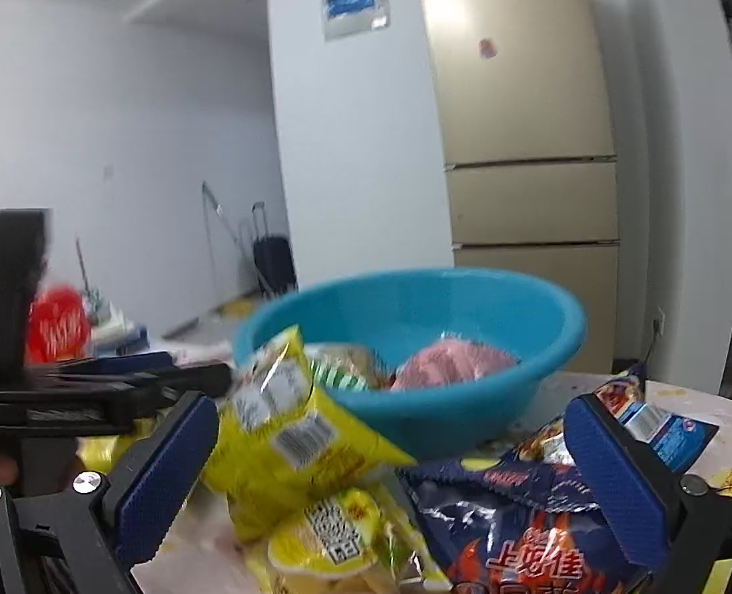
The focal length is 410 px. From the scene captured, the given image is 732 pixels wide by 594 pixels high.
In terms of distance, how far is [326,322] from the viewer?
518 mm

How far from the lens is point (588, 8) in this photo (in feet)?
2.698

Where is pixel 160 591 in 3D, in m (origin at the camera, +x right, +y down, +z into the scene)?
(-0.140, 0.200, 0.196)

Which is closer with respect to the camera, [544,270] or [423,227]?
[544,270]

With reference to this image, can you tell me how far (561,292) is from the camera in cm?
39.8

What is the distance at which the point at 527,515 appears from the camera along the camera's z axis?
5.40 inches

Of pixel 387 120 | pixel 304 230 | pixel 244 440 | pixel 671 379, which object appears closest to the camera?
pixel 244 440

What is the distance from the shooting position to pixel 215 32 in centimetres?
273.1

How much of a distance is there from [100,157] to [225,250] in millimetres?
1335

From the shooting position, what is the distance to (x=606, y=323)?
1.109 metres

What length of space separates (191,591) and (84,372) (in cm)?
15.7

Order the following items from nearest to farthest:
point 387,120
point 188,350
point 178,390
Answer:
point 178,390, point 188,350, point 387,120

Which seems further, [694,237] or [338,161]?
[338,161]

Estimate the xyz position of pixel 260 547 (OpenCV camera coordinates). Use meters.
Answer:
(-0.067, 0.157, 0.215)

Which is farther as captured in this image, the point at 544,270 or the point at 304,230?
the point at 304,230

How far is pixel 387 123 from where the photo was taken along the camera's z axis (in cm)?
167.9

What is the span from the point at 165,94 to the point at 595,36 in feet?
9.034

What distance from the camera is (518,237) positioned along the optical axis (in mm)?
1144

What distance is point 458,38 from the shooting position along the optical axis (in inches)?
39.81

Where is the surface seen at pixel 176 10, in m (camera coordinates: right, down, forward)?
(-1.382, -1.992, 2.146)

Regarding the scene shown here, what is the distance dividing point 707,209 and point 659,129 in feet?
1.209

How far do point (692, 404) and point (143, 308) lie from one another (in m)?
2.884

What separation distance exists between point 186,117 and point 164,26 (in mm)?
772
